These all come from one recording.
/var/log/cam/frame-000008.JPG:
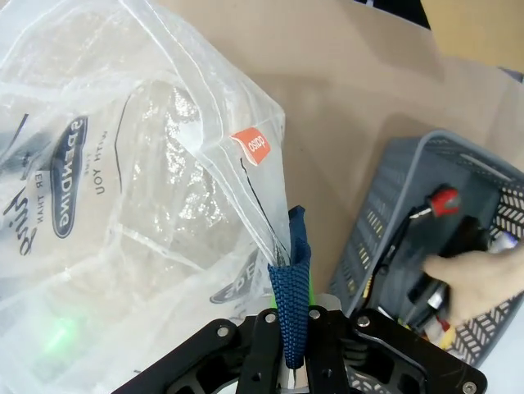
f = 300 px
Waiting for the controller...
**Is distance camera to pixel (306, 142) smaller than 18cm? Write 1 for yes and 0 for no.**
0

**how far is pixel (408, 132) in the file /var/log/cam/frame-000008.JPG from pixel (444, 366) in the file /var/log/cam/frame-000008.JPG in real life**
Approximately 33.7cm.

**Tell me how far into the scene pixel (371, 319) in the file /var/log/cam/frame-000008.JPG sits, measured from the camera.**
About 9.2cm.

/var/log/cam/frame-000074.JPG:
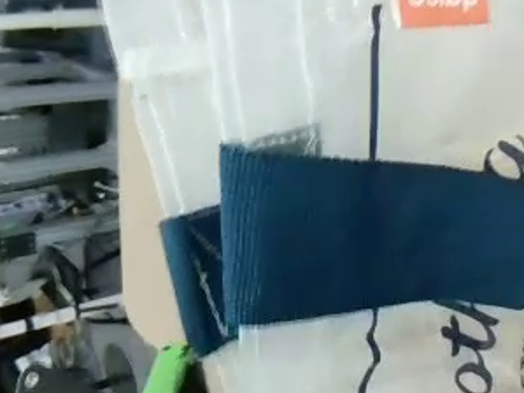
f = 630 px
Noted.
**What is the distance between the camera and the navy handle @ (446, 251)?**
15.9cm from the camera.

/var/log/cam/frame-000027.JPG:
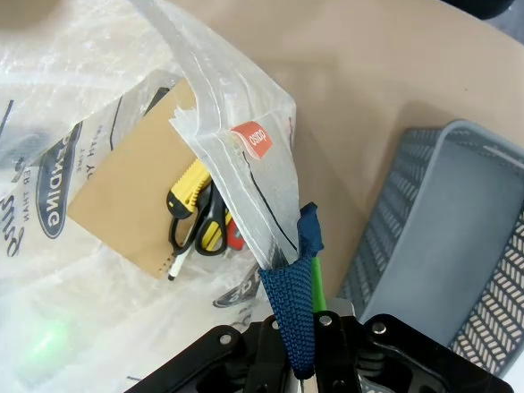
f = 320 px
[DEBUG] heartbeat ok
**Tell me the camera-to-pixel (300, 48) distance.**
The depth is 33.8cm.

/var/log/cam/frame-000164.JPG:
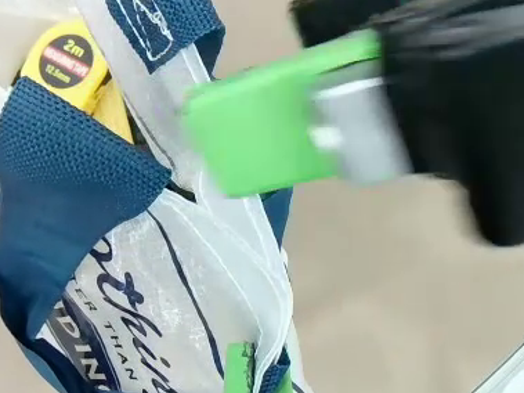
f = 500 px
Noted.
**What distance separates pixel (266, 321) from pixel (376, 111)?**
Around 8.4cm.

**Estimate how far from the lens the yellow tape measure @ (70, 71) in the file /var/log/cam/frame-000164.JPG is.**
It's roughly 32.8cm from the lens.

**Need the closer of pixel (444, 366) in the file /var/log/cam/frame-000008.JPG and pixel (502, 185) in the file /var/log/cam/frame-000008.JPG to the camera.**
Pixel (444, 366) in the file /var/log/cam/frame-000008.JPG sits closer.

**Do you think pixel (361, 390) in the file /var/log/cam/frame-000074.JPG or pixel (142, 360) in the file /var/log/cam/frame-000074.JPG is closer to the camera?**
Pixel (361, 390) in the file /var/log/cam/frame-000074.JPG is nearer the lens.

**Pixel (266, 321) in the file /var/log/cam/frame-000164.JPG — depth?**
Close to 13.3cm.

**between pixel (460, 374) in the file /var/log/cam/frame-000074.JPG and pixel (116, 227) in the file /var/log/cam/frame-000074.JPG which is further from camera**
It would be pixel (116, 227) in the file /var/log/cam/frame-000074.JPG.

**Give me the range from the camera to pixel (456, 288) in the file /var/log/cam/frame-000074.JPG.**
16.6cm, roughly.

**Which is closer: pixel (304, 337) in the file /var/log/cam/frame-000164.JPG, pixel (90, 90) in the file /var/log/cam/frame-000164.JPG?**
Pixel (90, 90) in the file /var/log/cam/frame-000164.JPG, by the look of it.

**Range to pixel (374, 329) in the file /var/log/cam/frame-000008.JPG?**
Pixel (374, 329) in the file /var/log/cam/frame-000008.JPG sits about 8.7cm away.

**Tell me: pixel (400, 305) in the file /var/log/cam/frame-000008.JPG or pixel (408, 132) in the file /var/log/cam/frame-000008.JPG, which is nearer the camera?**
Pixel (408, 132) in the file /var/log/cam/frame-000008.JPG, by the look of it.

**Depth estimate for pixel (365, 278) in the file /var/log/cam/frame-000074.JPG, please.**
The camera is 14.9cm from pixel (365, 278) in the file /var/log/cam/frame-000074.JPG.

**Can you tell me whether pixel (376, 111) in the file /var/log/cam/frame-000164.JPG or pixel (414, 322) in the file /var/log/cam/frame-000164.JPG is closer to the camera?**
Pixel (376, 111) in the file /var/log/cam/frame-000164.JPG sits closer.

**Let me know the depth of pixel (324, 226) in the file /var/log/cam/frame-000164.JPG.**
It's 42.9cm away.

